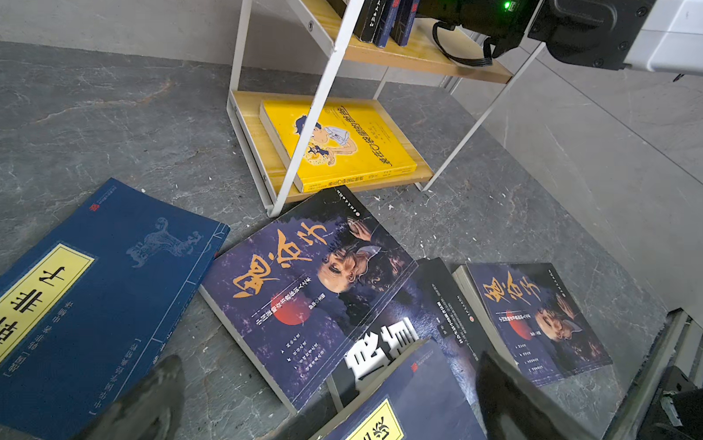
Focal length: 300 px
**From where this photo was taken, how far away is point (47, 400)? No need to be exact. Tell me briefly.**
Somewhere near 187 mm.

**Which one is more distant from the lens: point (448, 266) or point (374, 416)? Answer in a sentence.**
Point (448, 266) is farther.

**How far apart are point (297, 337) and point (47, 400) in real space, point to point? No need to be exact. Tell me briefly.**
173 mm

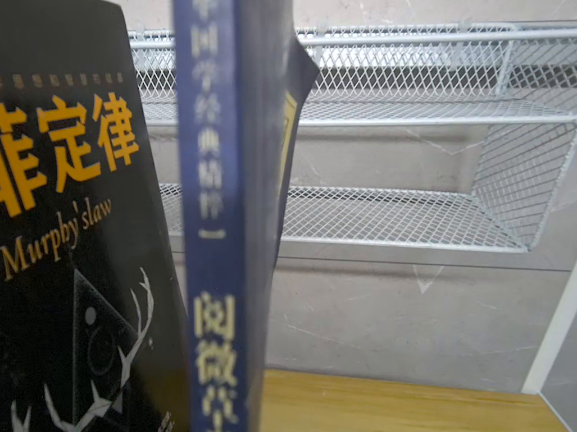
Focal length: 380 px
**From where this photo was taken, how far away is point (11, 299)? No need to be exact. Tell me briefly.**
Somewhere near 87 mm.

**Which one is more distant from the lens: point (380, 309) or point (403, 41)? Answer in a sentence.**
Point (380, 309) is farther.

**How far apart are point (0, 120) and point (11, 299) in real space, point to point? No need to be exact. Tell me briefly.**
43 mm

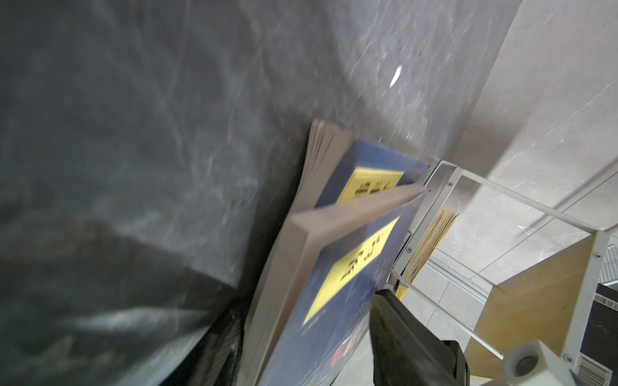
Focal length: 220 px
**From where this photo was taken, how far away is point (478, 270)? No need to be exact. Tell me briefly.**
Somewhere near 820 mm.

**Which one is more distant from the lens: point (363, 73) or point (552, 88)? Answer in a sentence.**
Point (552, 88) is farther.

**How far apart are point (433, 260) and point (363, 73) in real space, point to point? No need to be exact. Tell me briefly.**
1066 mm

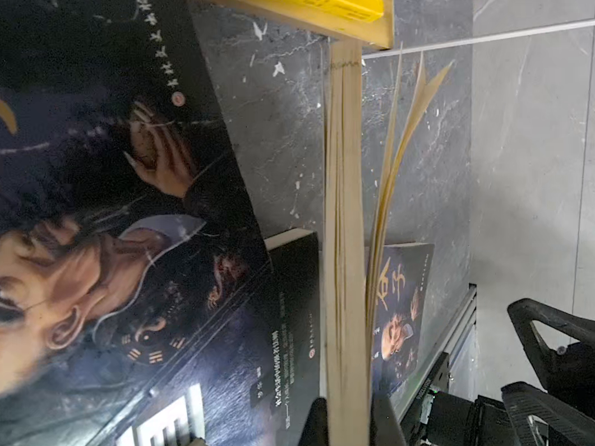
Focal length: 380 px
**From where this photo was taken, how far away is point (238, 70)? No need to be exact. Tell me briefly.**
Somewhere near 214 mm.

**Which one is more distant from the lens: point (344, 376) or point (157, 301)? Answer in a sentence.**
Point (157, 301) is farther.

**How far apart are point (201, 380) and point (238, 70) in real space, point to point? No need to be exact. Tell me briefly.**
154 mm

